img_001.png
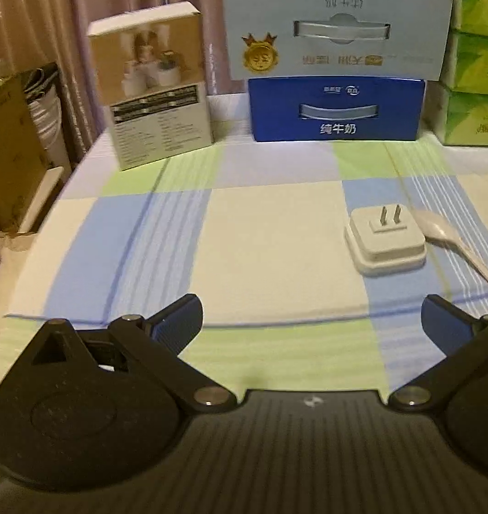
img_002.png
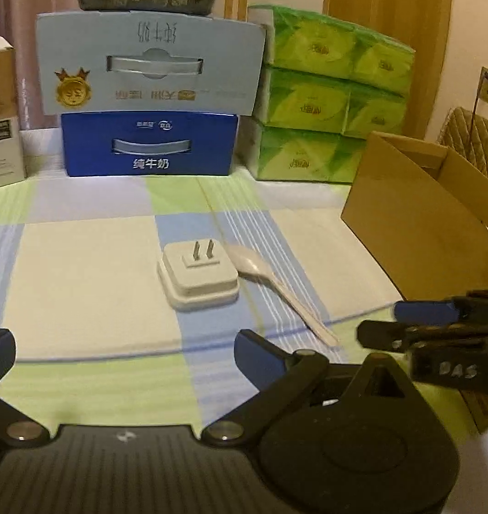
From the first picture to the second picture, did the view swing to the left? No
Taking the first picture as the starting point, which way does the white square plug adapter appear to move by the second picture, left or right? Left
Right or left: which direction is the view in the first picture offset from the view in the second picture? Left
